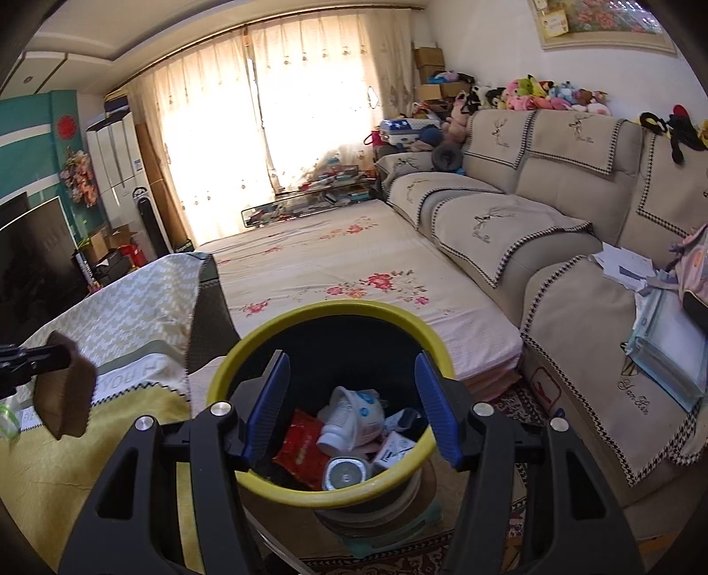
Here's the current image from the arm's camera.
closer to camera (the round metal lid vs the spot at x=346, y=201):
the round metal lid
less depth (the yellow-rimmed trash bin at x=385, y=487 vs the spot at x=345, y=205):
the yellow-rimmed trash bin at x=385, y=487
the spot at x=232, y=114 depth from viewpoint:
207 cm
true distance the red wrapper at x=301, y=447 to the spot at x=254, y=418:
28 cm
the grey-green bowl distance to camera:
not found
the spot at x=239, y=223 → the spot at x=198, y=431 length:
290 cm
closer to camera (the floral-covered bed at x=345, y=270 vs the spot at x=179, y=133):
the floral-covered bed at x=345, y=270
